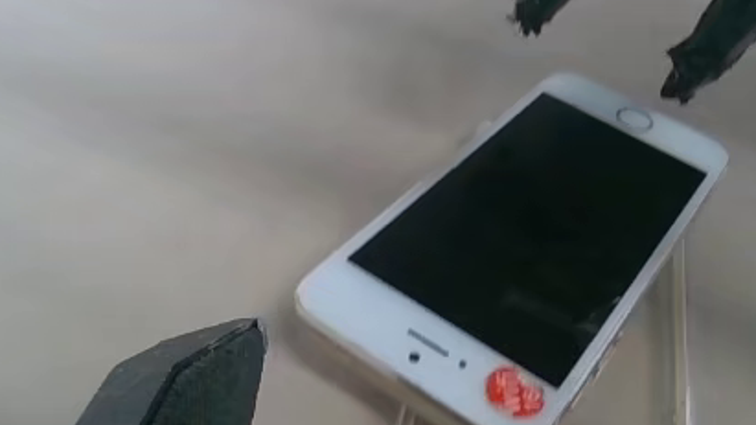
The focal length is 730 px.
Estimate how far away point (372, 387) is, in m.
0.146
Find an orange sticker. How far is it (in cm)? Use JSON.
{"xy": [517, 396], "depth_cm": 13.9}
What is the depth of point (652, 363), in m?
0.164
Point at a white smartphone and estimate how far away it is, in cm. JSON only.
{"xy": [488, 293], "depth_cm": 15.6}
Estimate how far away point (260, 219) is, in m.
0.170
